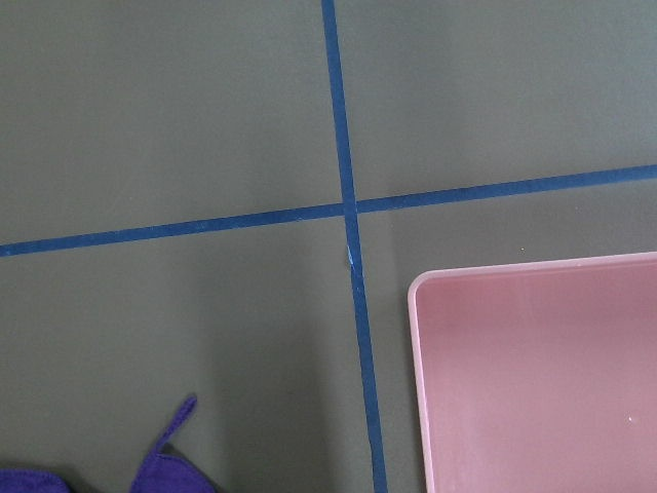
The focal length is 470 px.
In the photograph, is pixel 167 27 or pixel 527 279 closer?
pixel 527 279

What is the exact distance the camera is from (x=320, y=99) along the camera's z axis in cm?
38.1

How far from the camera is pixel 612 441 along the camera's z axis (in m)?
0.351

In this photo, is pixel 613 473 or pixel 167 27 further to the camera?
pixel 167 27

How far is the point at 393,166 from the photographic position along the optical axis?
0.374 metres

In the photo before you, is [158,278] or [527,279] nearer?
[527,279]

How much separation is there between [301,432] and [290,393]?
0.104 feet

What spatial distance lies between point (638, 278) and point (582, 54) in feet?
0.575

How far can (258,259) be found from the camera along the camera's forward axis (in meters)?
0.382

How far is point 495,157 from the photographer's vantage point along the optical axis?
367 millimetres

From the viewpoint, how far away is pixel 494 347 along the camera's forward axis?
1.186 ft

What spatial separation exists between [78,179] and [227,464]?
0.265 meters

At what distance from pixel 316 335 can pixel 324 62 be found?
0.718 feet

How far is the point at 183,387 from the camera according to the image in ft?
1.260

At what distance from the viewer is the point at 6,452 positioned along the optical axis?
39.6cm

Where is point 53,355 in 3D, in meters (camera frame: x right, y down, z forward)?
(-0.230, 0.092, 0.395)

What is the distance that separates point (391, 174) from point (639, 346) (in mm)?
225

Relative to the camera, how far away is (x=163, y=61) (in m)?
0.394

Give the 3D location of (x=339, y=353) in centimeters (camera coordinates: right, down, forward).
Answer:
(0.7, 8.6, 37.4)

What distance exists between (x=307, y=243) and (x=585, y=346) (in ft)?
0.737

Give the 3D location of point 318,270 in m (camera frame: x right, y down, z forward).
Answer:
(-0.009, 0.020, 0.377)
